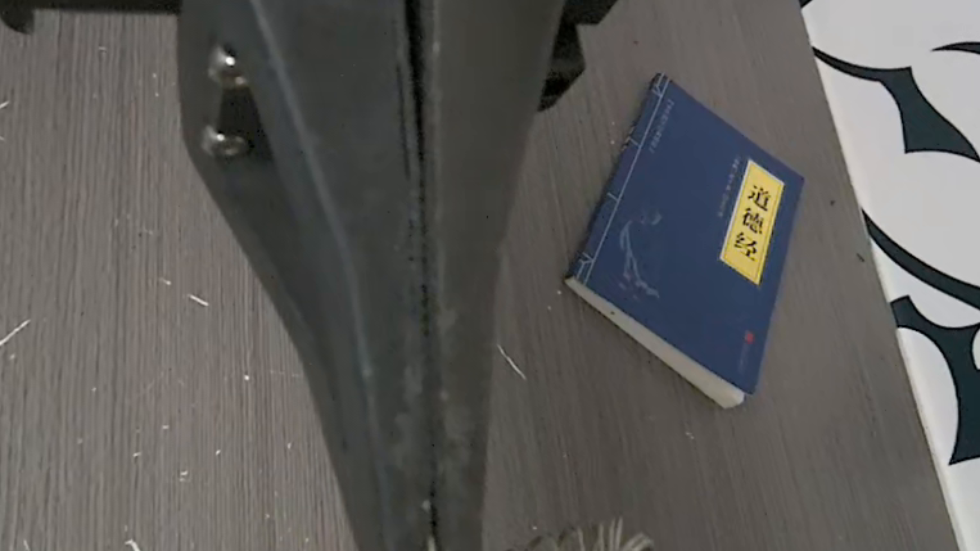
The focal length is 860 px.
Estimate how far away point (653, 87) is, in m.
0.61
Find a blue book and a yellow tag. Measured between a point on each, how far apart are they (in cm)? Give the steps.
Blue book: pixel (676, 271), depth ≈ 54.4 cm
Yellow tag: pixel (762, 192), depth ≈ 60.2 cm
Gap across the image ≈ 9.1 cm
Depth gap = 60.2 − 54.4 = 5.8 cm
Total distance = √(gap across the image² + depth gap²) = √(9.1² + 5.8²) = 10.8 cm
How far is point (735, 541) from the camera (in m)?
0.50
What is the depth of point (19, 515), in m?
0.35
